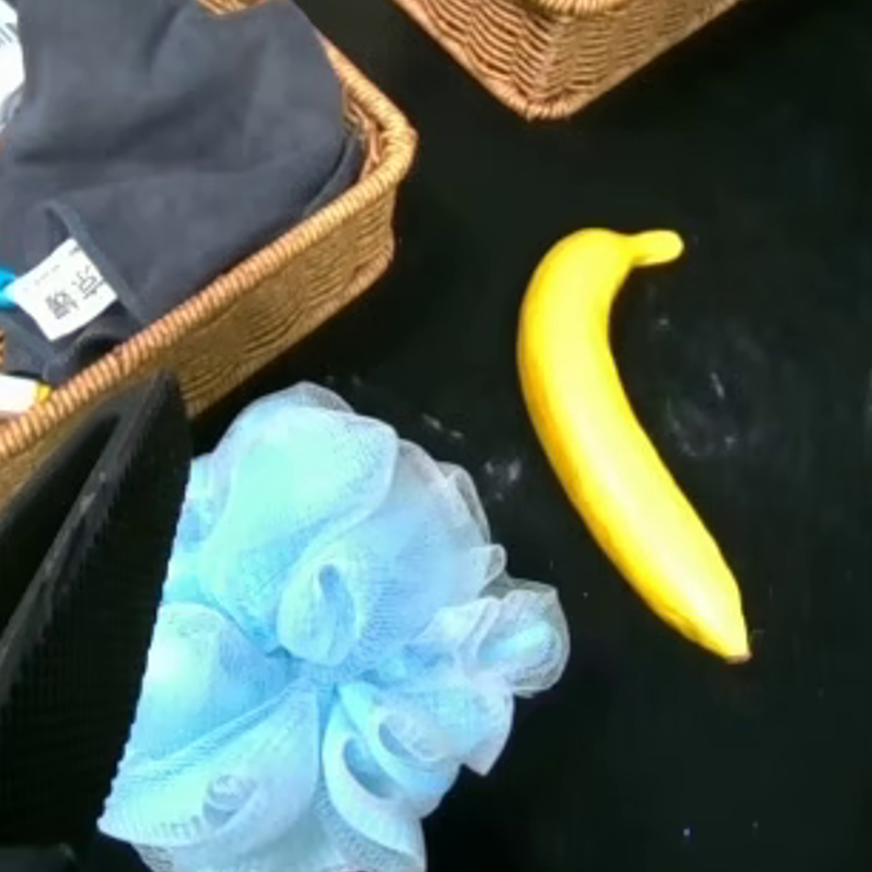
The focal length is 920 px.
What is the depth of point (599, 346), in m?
0.361
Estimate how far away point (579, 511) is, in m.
0.347
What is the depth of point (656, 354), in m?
0.394
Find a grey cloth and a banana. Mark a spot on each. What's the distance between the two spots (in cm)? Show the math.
Grey cloth: pixel (175, 149), depth ≈ 33.9 cm
Banana: pixel (645, 522), depth ≈ 33.2 cm
Offset across the image ≈ 21.9 cm
Depth offset = 33.9 − 33.2 = 0.7 cm
Total distance = √(offset across the image² + depth offset²) = √(21.9² + 0.7²) = 21.9 cm
